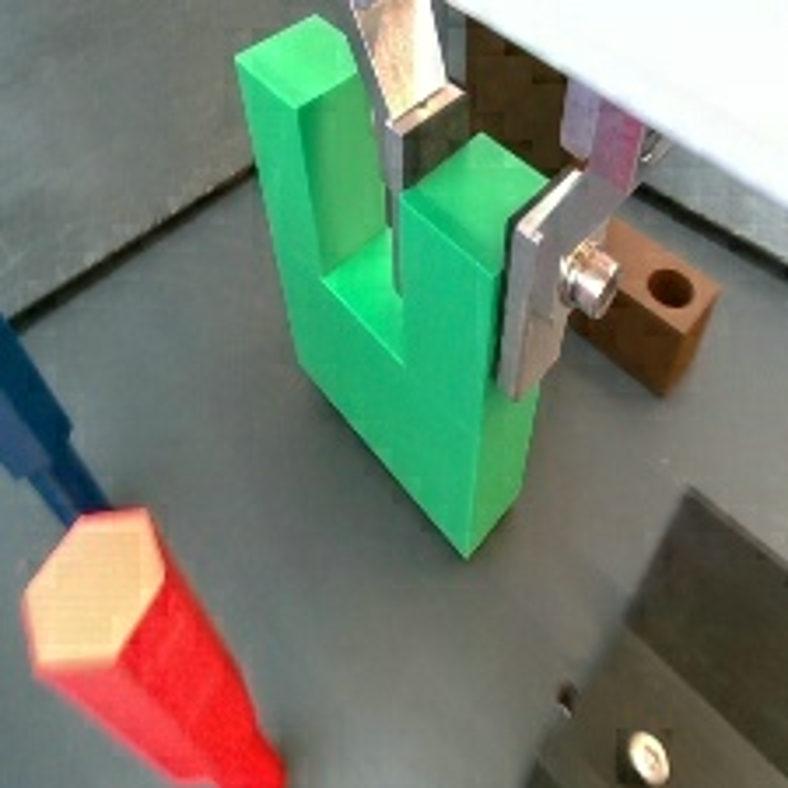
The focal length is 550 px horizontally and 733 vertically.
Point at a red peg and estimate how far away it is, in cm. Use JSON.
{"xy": [113, 625], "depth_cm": 8.5}
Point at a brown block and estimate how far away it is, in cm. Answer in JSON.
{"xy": [660, 320], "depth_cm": 22.0}
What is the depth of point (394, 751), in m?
0.171
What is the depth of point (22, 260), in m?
0.261
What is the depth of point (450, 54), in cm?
36.6
